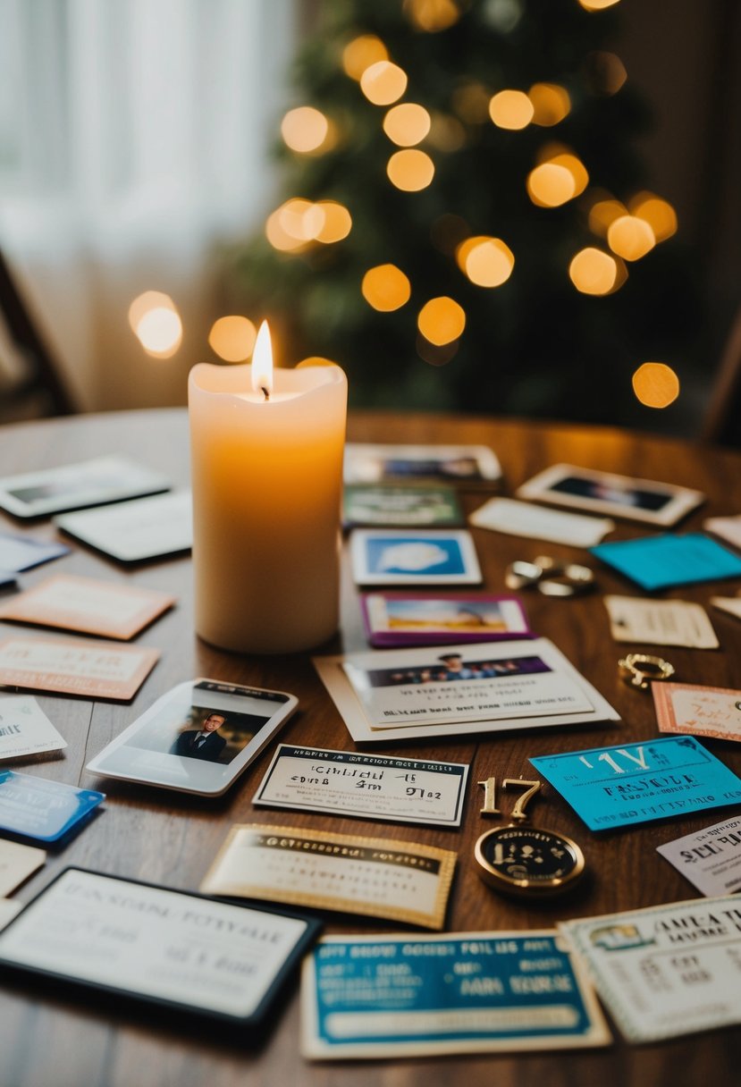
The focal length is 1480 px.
[request] I'd like to know which is nearer the camera: the lit candle at (266, 502) or the cream colored card at (333, 872).
[A] the lit candle [B] the cream colored card
[reply] [B] the cream colored card
[request] Tell me how far into the scene the white card at (366, 785) sits, measured from the camera.
[A] 24.2 inches [B] 52.0 inches
[reply] [A] 24.2 inches
[request] Seen from the camera, which is farther off, the spot at pixel (662, 579) or the spot at pixel (374, 913)?
[A] the spot at pixel (374, 913) [B] the spot at pixel (662, 579)
[reply] [B] the spot at pixel (662, 579)
[request] Is the blue ticket at (445, 996) at less than 46 inches from the camera?
[A] No [B] Yes
[reply] [B] Yes
[request] What's the camera depth reading for the spot at pixel (323, 912)?
[A] 35.2 inches [B] 21.6 inches [C] 57.2 inches [D] 92.9 inches
[reply] [B] 21.6 inches
[request] Tell me how far it is between the lit candle at (266, 502) and the blue ticket at (445, 996).
[A] 5.5 inches [B] 10.2 inches [C] 3.0 inches
[reply] [B] 10.2 inches
